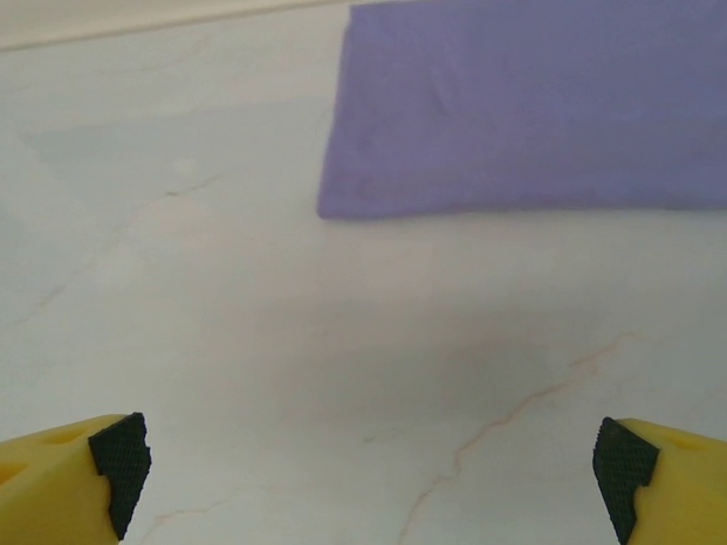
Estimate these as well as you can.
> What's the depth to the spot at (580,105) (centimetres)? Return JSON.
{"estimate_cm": 31}
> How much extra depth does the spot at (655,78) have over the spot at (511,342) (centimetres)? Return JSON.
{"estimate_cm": 8}
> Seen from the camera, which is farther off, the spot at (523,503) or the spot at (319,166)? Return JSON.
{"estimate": "spot at (319,166)"}
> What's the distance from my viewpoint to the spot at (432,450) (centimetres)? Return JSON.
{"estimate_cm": 21}
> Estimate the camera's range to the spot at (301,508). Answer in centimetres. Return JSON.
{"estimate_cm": 20}
